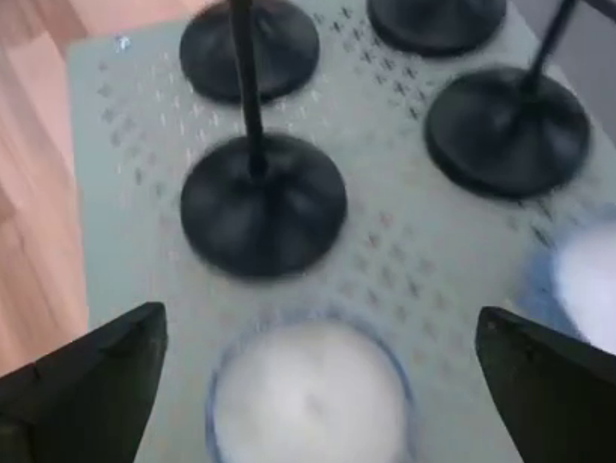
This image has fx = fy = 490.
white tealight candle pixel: (311, 410)
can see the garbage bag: 0
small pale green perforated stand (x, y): (119, 150)
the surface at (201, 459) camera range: 16.1 centimeters
